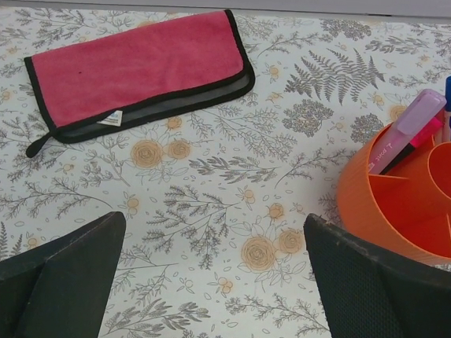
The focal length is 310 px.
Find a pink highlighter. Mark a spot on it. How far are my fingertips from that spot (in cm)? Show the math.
Where the fingertips would meet: at (212, 220), depth ≈ 14.9 cm
Pink highlighter: at (430, 101), depth ≈ 28.3 cm
Ahead = object depth - fingertip depth = 28.3 - 14.9 = 13.4 cm
Right of the fingertips ≈ 20.1 cm
Down from the fingertips ≈ -9.3 cm
Total distance = √(ahead² + right² + down²) = √(13.4² + 20.1² + (-9.3)²) = 25.9 cm
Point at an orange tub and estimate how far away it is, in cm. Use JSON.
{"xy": [412, 211], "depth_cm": 30.1}
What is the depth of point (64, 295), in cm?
9.2
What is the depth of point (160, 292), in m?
0.332
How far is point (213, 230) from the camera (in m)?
0.359
